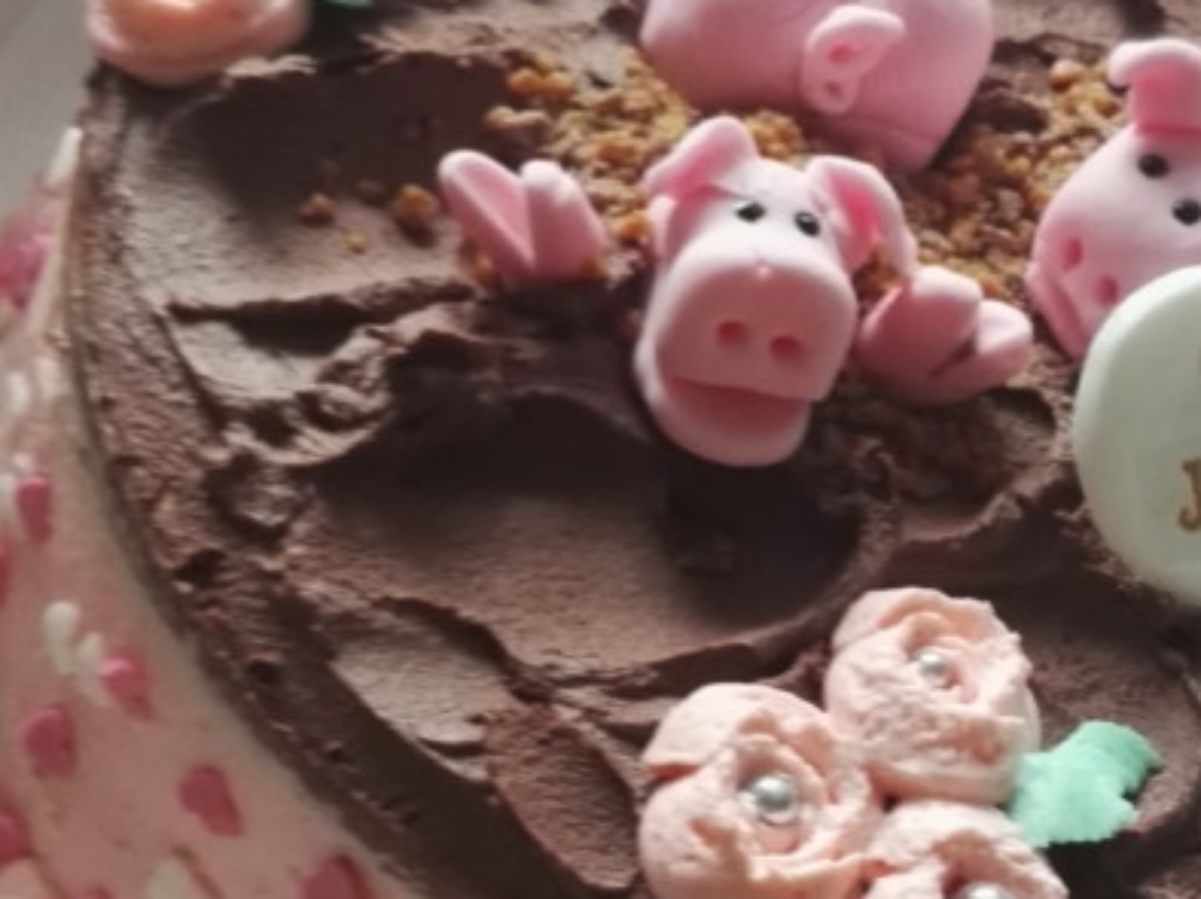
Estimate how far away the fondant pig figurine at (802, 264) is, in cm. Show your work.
Edges: (636, 338), (1033, 338)
True span ~ 4.6 cm
Apparent span = 1033 - 636 = 397 px
Focal length ~ 2410 px
Depth = focal length * true span / apparent span = 2410 * 4.6 / 397 = 27.9 cm
